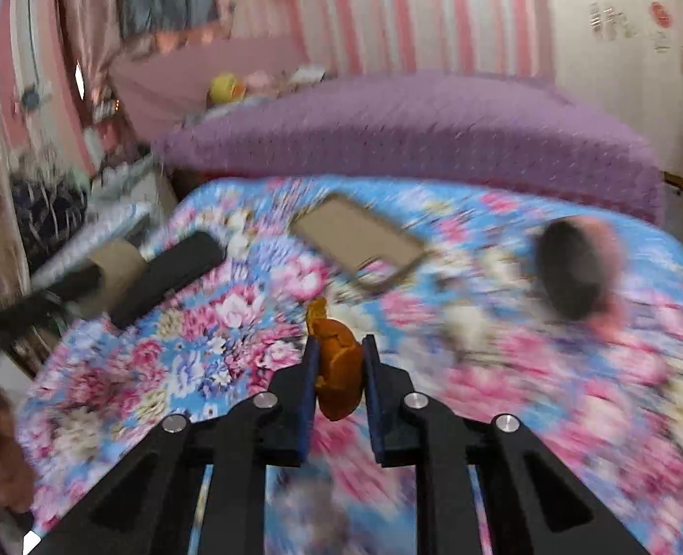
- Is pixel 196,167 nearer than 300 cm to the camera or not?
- yes
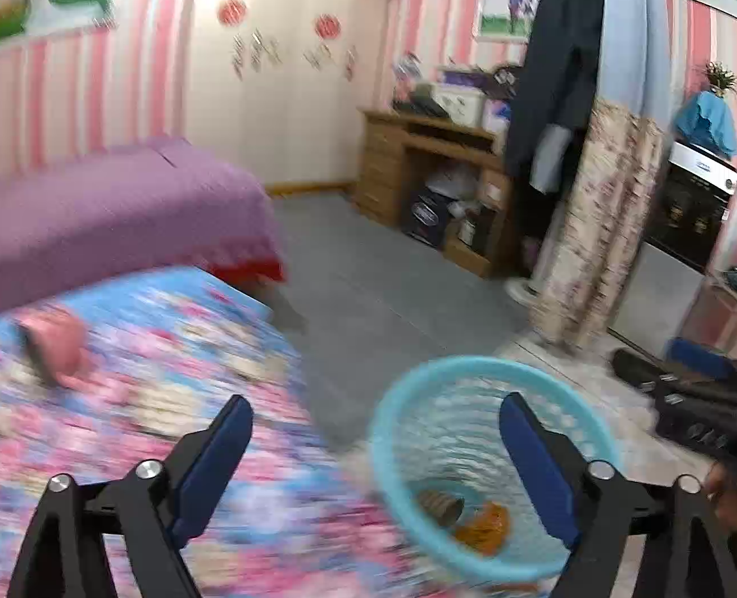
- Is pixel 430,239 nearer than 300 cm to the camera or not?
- yes
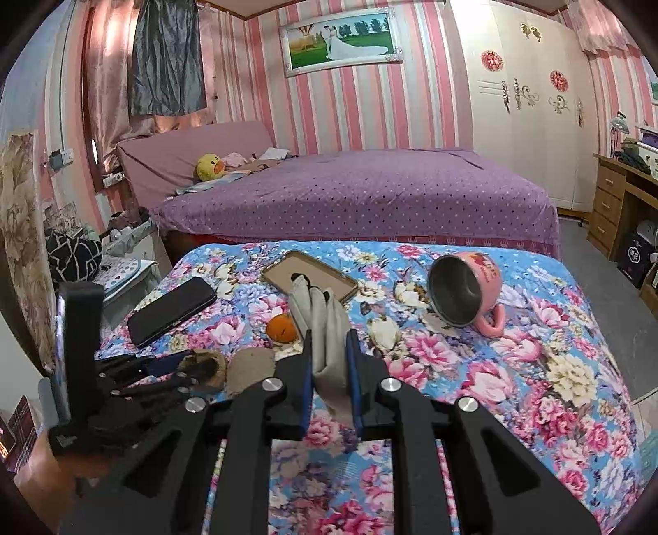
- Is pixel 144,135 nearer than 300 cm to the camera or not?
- yes
